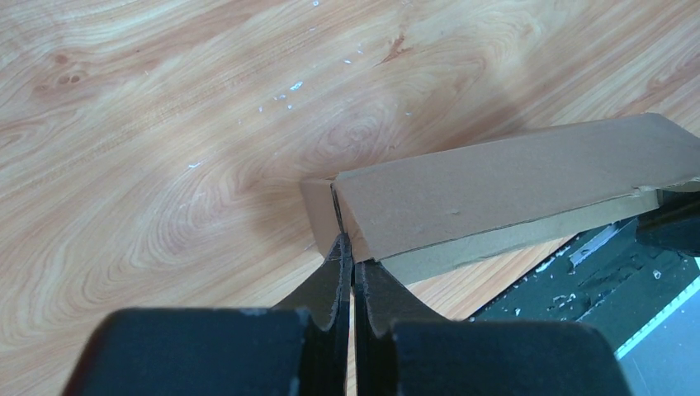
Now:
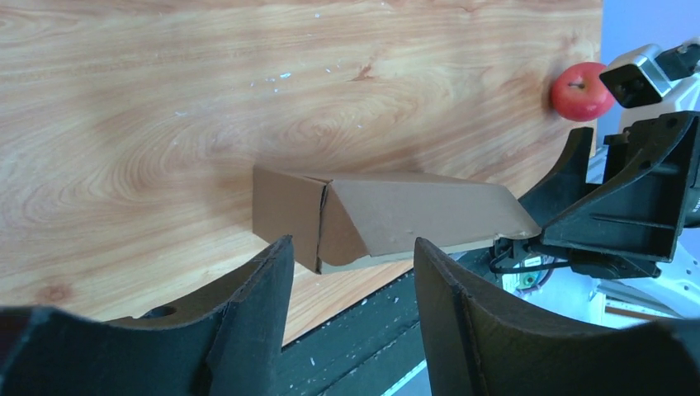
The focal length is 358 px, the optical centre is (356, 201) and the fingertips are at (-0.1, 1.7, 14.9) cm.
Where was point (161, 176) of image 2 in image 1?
[193, 233]
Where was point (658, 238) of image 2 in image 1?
out of view
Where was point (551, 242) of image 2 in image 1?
out of view
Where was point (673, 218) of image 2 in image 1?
out of view
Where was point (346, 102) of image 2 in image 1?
[382, 91]
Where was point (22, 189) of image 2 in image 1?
[76, 277]
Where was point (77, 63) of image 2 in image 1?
[87, 149]
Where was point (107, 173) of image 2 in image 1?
[142, 244]
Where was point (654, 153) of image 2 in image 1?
out of view
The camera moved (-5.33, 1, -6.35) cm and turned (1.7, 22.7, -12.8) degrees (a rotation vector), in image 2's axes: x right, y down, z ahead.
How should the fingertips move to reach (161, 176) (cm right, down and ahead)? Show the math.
Same point in image 1: (193, 233)
Lens distortion: small
Without the rotation = (193, 233) rotated by (-1.7, -22.7, 12.8) degrees = (-36, 187)
Parallax in x = -36 − 161 = -197 px
Pixels from centre = -36 − 356 = -392 px
Depth = (focal length × move right − pixels from centre × move ahead) ÷ parallax = (358 × (-5.33) − (-392) × (-6.35)) ÷ (-197) = (-1908.14 − 2489.2) ÷ (-197) = -4397.34 ÷ (-197) = 22.3 cm
Right of the camera ≈ -12.3 cm
Down from the camera ≈ -1.6 cm
From the fingertips = (right, down, depth) − fingertips = (-12.3, -1.6, 22.3) − (-0.1, 1.7, 14.9) = (-12.2, -3.3, 7.4) cm
Between the fingers? no
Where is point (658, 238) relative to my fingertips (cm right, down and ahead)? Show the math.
Same point in image 1: out of view, so can't triangulate
Depth by eye ≈ 23.9 cm
Right of the camera ≈ 20.5 cm
Down from the camera ≈ 2.5 cm
From the fingertips = (right, down, depth) − fingertips = (20.5, 2.5, 23.9) − (-0.1, 1.7, 14.9) = (20.6, 0.8, 9.0) cm
Between the fingers? no
